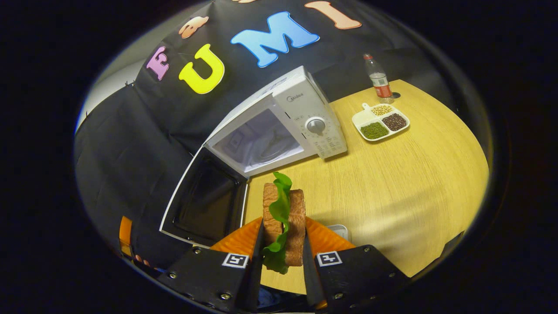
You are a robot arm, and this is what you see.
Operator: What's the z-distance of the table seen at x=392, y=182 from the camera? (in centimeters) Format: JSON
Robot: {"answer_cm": 22.1}
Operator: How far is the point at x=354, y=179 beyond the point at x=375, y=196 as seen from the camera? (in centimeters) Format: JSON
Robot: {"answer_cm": 5.9}
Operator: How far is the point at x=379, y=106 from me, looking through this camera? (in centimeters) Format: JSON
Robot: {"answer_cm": 35.5}
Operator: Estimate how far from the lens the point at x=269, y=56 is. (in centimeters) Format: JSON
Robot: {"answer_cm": 46.5}
